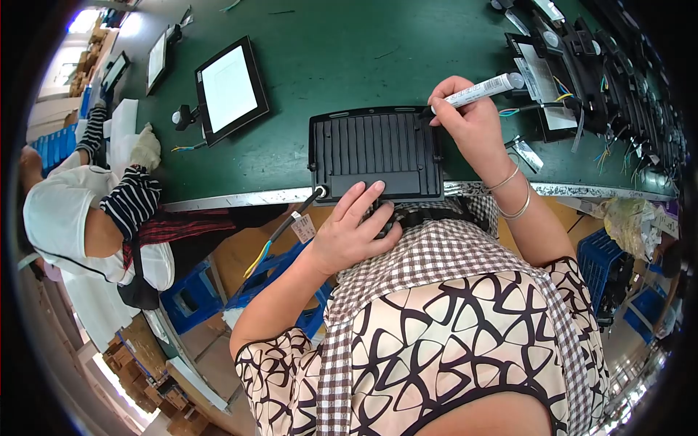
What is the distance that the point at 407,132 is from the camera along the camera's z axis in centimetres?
27.8

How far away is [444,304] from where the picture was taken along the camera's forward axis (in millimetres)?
160

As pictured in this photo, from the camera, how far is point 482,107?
0.583 ft

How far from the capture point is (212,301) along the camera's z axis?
136.5 cm

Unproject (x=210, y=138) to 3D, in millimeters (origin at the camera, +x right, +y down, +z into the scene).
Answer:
(-253, -138, 308)

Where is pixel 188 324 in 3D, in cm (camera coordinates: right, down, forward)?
(-120.2, 76.4, 111.9)

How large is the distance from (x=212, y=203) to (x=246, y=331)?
9.98 inches

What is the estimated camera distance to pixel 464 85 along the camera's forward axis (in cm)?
17.9

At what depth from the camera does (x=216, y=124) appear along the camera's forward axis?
30.5 centimetres

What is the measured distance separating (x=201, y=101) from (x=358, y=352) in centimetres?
45.4

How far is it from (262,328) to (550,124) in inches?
21.20

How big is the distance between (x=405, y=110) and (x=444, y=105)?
9.5cm

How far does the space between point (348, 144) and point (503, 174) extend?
0.659 ft

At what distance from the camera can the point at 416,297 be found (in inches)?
6.68

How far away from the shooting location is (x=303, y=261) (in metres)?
0.312

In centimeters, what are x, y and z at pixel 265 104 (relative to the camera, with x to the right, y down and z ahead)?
(-14.3, -17.9, 29.7)

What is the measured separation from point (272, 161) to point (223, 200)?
0.132 metres

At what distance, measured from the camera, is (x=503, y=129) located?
0.891 feet
